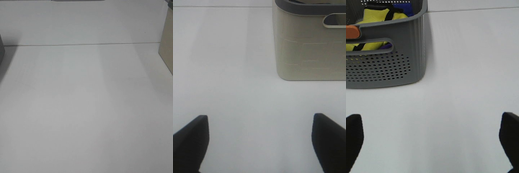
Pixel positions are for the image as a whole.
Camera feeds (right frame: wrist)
Input: how far away is point (381, 134) from the camera in this shot
a: 0.754 m b: 0.175 m c: 0.085 m d: 0.364 m
Output: d: 0.364 m
Input: Please verify whether the lens is less than 0.6 m from point (421, 51).
a: Yes b: No
Output: a: Yes
Input: Taking depth into account, what's the distance between point (381, 134) and point (412, 166)?
a: 0.730 m b: 0.362 m c: 0.089 m d: 0.180 m
Output: c: 0.089 m
Input: I need the depth offset of point (362, 97) relative to point (462, 142), please.
a: 0.047 m b: 0.066 m
Output: b: 0.066 m
Input: Depth estimate for point (383, 58), please.
a: 0.176 m b: 0.352 m c: 0.088 m
Output: b: 0.352 m
Input: Find the depth of point (412, 166).
a: 0.198 m b: 0.328 m
Output: b: 0.328 m
Input: Depth estimate for point (432, 38), please.
a: 0.547 m b: 0.931 m
Output: a: 0.547 m
